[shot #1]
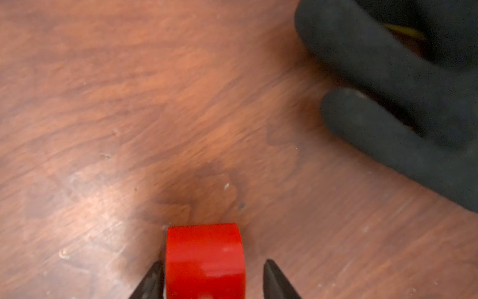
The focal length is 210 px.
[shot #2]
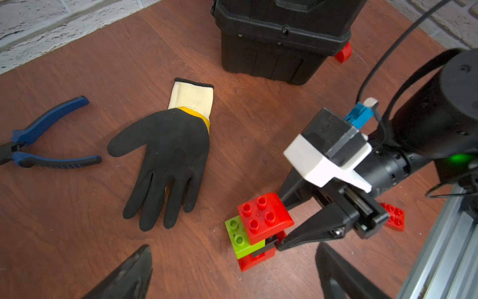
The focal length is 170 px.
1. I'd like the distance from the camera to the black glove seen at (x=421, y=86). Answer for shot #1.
around 86 mm
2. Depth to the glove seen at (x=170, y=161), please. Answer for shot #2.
around 269 mm
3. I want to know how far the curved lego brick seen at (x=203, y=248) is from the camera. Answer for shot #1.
around 81 mm
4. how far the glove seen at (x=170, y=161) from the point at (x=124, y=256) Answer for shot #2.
around 140 mm
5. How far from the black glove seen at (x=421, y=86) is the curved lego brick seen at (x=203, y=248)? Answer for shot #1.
around 100 mm
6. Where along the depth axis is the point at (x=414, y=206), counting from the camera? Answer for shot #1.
around 129 mm
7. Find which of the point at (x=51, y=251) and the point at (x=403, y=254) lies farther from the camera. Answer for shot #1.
the point at (x=403, y=254)
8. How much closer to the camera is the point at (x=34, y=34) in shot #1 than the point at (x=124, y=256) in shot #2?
173 mm
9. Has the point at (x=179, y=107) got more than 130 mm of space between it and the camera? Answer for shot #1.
nope
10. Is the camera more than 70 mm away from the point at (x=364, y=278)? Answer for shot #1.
yep
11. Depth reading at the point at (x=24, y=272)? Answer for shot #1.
around 78 mm
